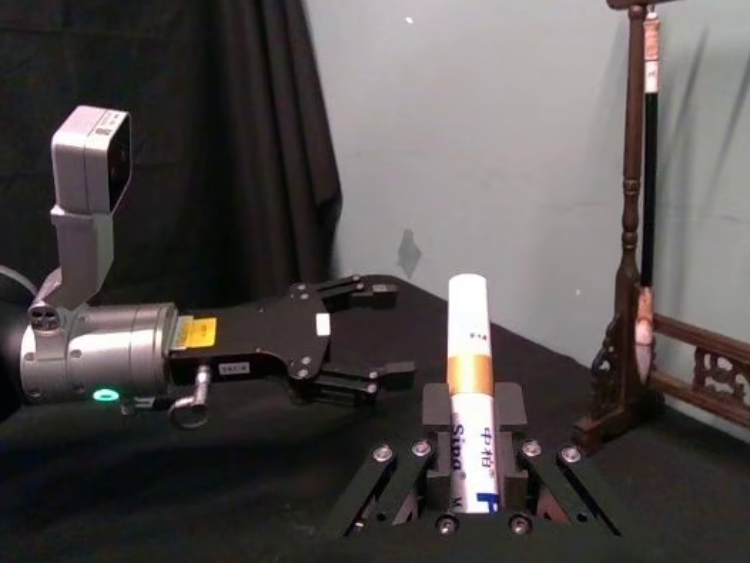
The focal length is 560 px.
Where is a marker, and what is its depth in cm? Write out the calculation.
Location: (469, 362)
Edge pixels: (450, 394), (493, 392)
Apparent size = sqrt((493 - 450)^2 + (394 - 392)^2) = 43 px
Real size ≈ 1.2 cm
Distance from the camera = focal length * real size / apparent size = 560 * 1.2 / 43 = 15.6 cm
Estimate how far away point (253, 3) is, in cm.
90.5
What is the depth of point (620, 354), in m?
0.427
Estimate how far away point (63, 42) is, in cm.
77.0
